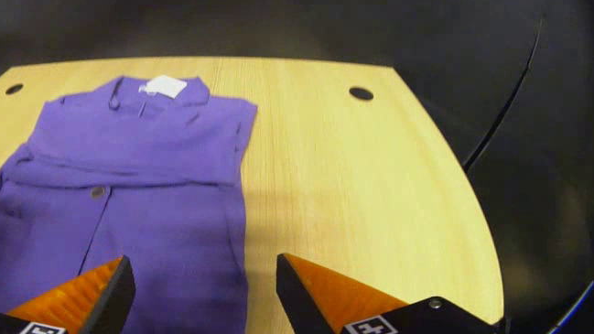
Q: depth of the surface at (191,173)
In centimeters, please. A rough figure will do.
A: 35
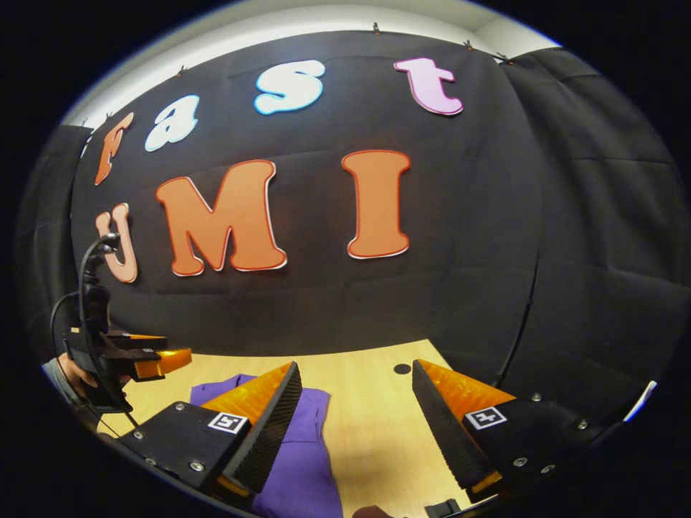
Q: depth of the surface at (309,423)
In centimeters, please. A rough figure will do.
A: 40
